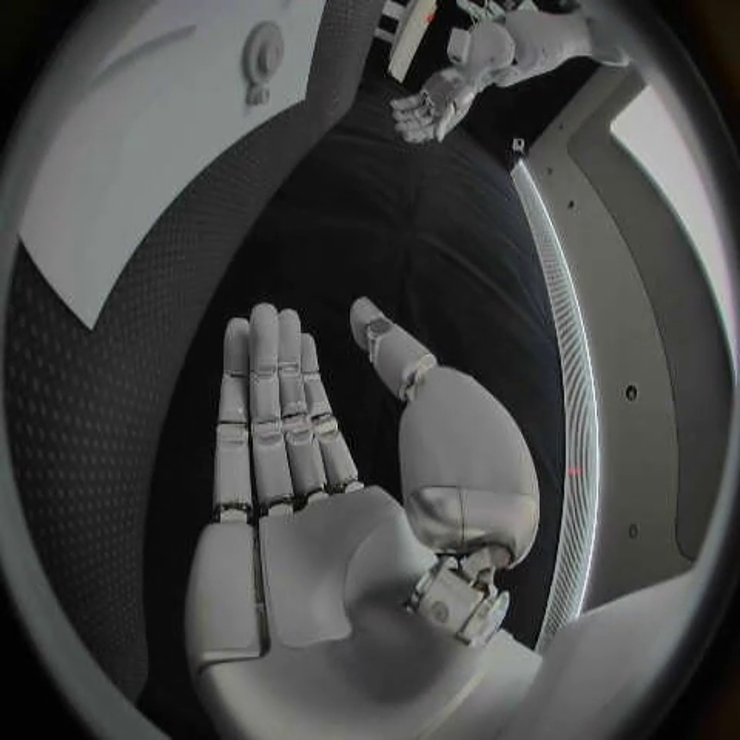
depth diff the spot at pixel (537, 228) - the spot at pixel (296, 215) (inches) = 28
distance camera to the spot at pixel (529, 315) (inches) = 41
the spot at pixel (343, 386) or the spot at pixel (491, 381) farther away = spot at pixel (491, 381)
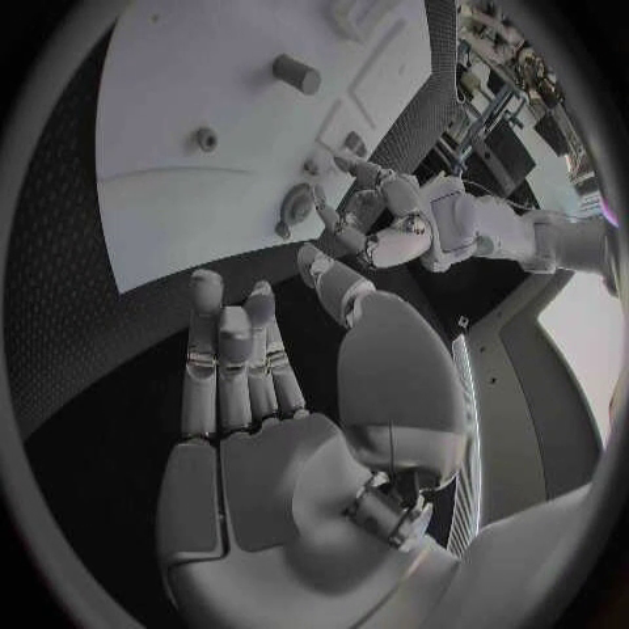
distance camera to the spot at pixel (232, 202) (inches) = 7
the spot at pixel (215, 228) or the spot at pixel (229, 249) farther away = spot at pixel (229, 249)
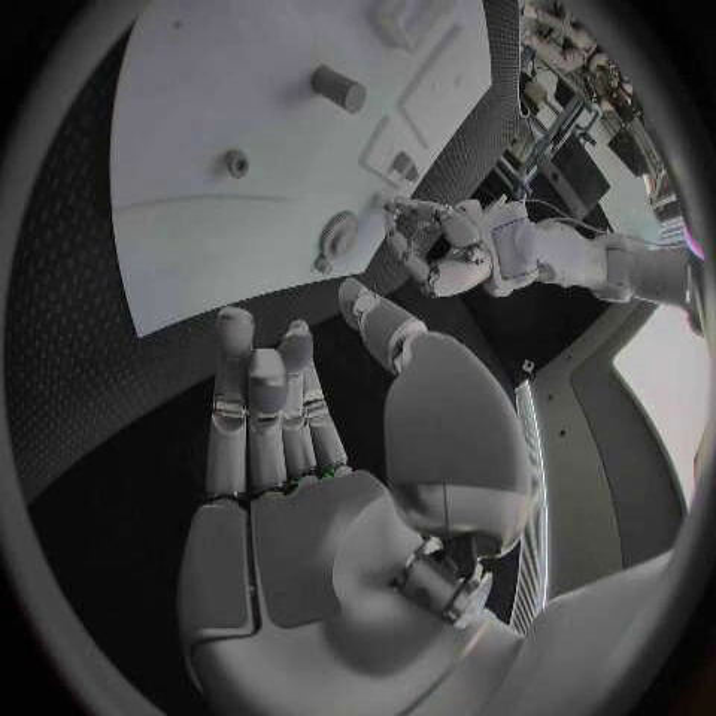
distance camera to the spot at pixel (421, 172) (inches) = 10
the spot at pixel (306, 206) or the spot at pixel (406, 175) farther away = spot at pixel (406, 175)
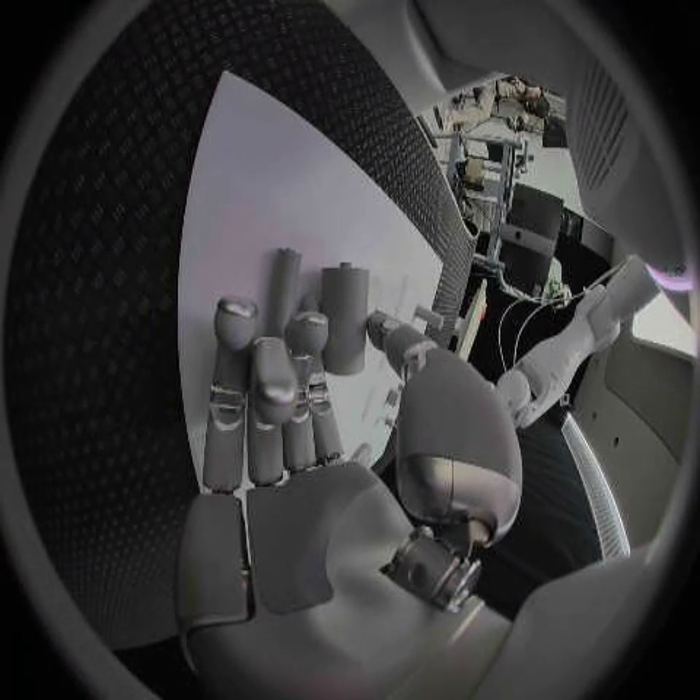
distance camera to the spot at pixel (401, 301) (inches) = 9
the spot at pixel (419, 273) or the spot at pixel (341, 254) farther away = spot at pixel (419, 273)
